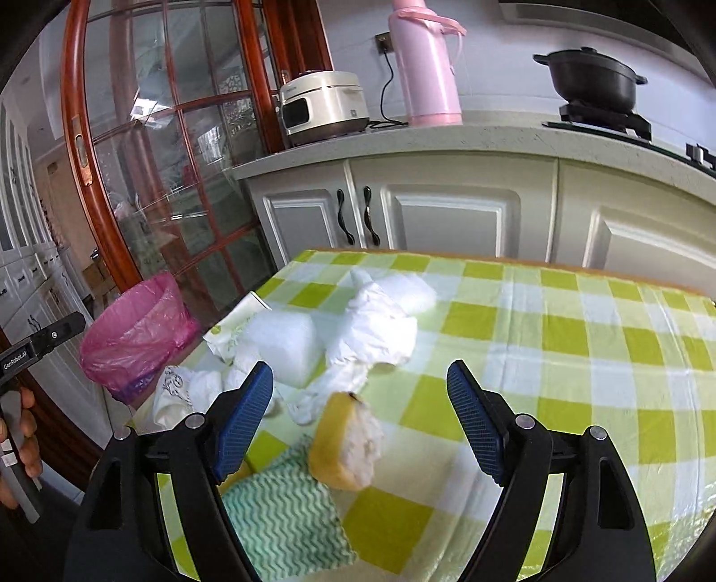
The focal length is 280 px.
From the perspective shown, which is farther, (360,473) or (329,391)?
(329,391)

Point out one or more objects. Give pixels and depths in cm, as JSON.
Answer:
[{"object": "pink-lined bin", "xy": [134, 340], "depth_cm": 29.0}, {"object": "yellow sponge", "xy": [347, 442], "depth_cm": 15.4}, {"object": "green zigzag cloth", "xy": [286, 519], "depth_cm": 13.9}, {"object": "table run white cabinets", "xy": [447, 215], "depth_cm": 44.9}]

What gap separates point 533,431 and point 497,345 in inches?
8.10

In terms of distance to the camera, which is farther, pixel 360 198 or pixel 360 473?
pixel 360 198

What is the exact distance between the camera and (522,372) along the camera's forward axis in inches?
8.50

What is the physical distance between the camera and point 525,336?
24.8cm

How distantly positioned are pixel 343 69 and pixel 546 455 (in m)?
1.26

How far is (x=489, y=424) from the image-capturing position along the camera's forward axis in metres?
0.07

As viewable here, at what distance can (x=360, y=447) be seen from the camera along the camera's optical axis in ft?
0.53

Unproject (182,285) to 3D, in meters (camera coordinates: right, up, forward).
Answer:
(-0.570, 0.031, 0.758)

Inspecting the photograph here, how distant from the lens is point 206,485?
4.6cm

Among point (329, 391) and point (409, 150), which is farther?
point (409, 150)

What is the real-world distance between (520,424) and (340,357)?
179 millimetres

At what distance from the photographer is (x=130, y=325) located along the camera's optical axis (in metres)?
0.44

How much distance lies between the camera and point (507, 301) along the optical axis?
0.30 m

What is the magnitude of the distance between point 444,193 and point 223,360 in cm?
42.8

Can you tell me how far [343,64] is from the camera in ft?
2.75

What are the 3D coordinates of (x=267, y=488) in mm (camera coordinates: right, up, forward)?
(-64, -132, 148)
